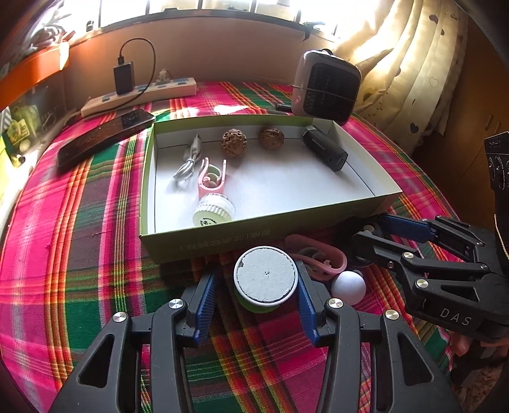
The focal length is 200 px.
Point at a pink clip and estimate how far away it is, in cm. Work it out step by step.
Position in the image: (211, 179)
Edge pixels: (198, 177), (224, 180)
Size in pixels = √((224 − 198)² + (180 − 177)²) = 26 px
Physical size ≈ 2.2 cm
Distance from the camera = focal length × physical size ÷ size in pixels = 200 × 2.2 ÷ 26 = 16.9 cm
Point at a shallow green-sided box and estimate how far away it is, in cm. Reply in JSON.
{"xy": [282, 192], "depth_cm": 18.1}
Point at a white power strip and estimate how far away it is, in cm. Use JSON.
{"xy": [179, 88], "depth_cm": 30.4}
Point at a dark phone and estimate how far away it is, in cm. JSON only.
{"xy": [129, 124], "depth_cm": 21.3}
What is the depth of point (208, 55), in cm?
37.3
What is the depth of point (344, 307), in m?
0.07
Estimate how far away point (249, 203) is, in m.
0.17
